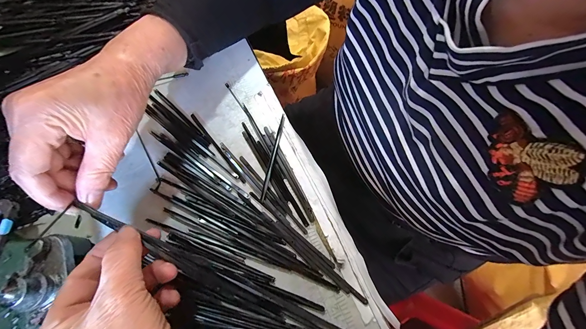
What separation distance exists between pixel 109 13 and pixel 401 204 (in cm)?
40.3

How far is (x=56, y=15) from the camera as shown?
32.0 centimetres

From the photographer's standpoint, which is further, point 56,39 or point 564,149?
point 56,39

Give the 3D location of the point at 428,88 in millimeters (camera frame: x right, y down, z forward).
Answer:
(99, -56, 187)

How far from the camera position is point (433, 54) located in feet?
0.581

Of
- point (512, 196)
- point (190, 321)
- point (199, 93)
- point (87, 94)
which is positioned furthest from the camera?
point (199, 93)

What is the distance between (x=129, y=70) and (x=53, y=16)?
0.795ft

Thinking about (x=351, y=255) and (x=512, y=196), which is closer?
(x=512, y=196)

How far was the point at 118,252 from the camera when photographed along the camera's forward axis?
6.15 inches

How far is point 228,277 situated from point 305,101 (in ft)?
1.965

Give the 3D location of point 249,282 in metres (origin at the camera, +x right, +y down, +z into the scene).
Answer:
(-0.037, 0.100, 0.216)

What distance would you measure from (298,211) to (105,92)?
0.177 meters

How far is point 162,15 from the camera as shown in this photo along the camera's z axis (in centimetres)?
23.1

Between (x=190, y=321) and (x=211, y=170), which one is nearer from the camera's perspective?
(x=190, y=321)

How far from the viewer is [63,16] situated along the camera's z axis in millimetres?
316

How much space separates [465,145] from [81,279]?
0.270 m

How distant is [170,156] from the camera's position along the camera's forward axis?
26.2 cm

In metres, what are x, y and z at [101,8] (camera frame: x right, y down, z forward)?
(-0.241, -0.196, 0.321)

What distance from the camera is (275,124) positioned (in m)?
0.274

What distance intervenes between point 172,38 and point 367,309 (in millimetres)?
282

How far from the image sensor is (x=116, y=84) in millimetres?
187

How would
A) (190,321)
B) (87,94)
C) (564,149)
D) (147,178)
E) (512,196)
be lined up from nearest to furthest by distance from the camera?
(564,149) < (512,196) < (87,94) < (190,321) < (147,178)

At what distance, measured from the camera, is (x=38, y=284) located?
0.175m
